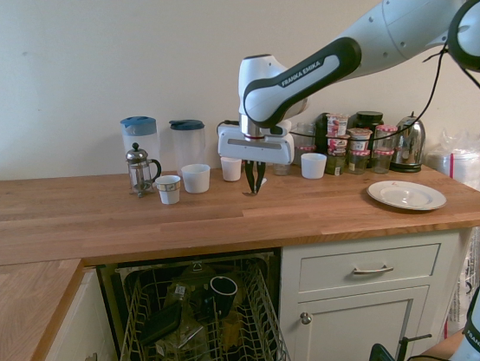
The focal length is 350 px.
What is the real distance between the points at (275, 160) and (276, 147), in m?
0.04
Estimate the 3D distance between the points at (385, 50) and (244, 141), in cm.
40.6
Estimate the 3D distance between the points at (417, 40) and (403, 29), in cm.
3.0
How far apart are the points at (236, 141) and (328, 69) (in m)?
0.34
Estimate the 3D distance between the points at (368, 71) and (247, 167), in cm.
40.7
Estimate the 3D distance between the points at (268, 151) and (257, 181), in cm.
9.9
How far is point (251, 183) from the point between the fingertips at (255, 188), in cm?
2.5
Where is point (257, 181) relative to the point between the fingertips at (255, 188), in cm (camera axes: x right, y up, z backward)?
0.7, 1.8, 2.7
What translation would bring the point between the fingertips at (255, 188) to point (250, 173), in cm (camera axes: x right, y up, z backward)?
-1.2, 4.1, 3.4
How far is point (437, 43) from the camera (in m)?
0.56
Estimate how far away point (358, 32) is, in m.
0.60
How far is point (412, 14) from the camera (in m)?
0.55
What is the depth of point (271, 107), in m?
0.70
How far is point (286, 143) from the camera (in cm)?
86.6
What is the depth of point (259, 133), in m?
0.86
